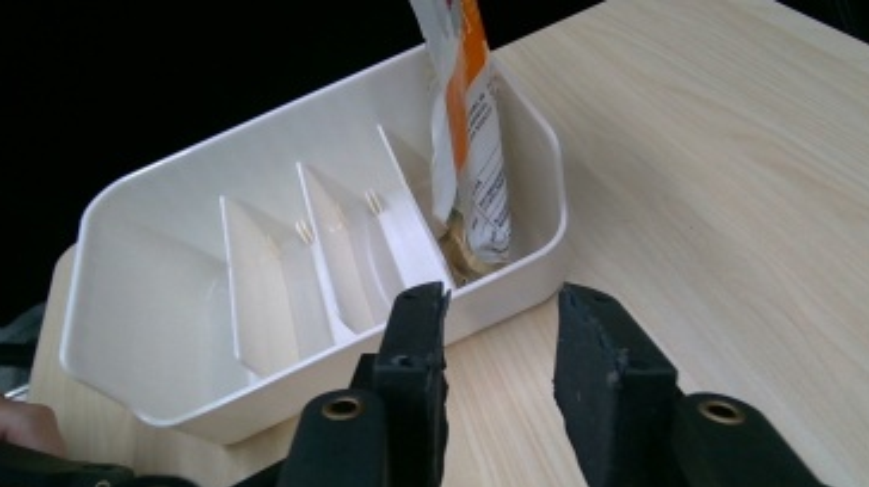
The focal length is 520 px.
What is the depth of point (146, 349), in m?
0.27
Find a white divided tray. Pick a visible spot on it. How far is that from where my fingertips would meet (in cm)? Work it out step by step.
Where the fingertips would meet: pixel (491, 316), depth ≈ 11.2 cm
White divided tray: pixel (256, 244), depth ≈ 32.1 cm
Ahead = object depth − fingertip depth = 32.1 − 11.2 = 20.9 cm
Right of the fingertips ≈ -12.9 cm
Down from the fingertips ≈ -3.2 cm
Distance = √(ahead² + right² + down²) = √(20.9² + (-12.9)² + (-3.2)²) = 24.8 cm
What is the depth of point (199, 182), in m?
0.30
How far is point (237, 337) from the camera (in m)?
0.24
